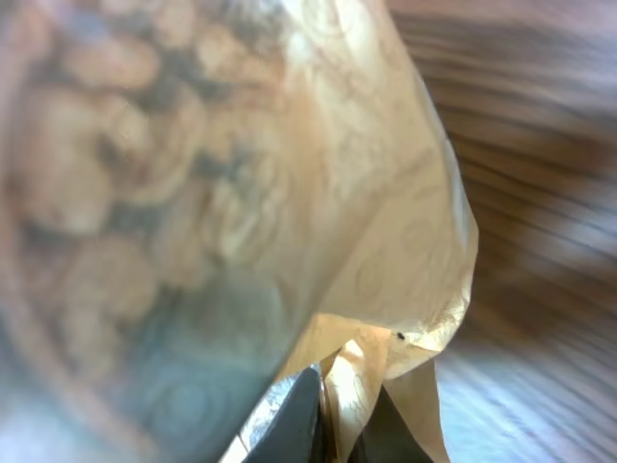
Pixel <584, 389> sits 145 mm from the camera.
Pixel <521, 215> appears at a camera distance of 152 mm.
Taking depth into account, pixel <491, 176> and pixel <615, 70> are 52 mm apart.
In camera coordinates, pixel <513, 310> has a depth of 158 mm.
The camera sees pixel <491, 176> at a depth of 157 mm.
From where the picture was taken, pixel <613, 434> is about 140 mm away.
Relative to the camera, pixel <615, 70> sits at a depth of 128 mm.
